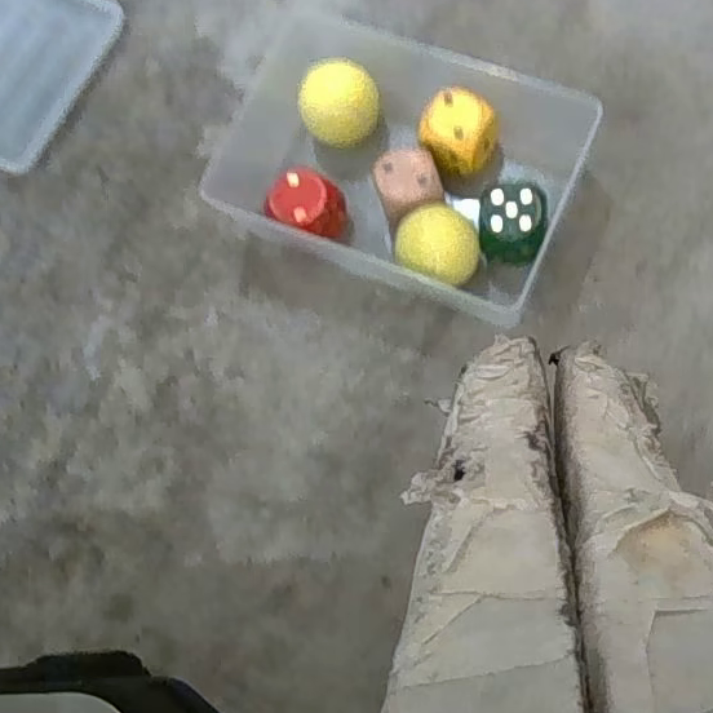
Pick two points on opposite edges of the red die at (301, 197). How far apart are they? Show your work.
True size ≈ 6.2 cm
Edges: (271, 186), (346, 214)
Apparent size = √((346 − 271)² + (214 − 186)²) = 80 px
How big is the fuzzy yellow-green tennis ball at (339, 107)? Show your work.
True size ≈ 6.8 cm
Edges: (339, 58), (339, 146)
Apparent size = 146 − 58 = 88 px
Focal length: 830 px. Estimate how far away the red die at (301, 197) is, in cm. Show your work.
Depth = focal length × true size ÷ apparent size = 830 × 6.2 ÷ 80 = 64.3 cm
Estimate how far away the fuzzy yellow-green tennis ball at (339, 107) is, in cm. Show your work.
Depth = focal length × true size ÷ apparent size = 830 × 6.8 ÷ 88 = 64.1 cm
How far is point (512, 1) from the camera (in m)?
0.730
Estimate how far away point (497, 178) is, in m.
0.681
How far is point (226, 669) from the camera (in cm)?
64.0
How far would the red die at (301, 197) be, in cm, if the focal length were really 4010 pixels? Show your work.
Depth = focal length × true size ÷ apparent size = 4010 × 6.2 ÷ 80 = 310.8 cm
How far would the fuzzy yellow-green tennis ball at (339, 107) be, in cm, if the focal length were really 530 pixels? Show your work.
Depth = focal length × true size ÷ apparent size = 530 × 6.8 ÷ 88 = 41.0 cm
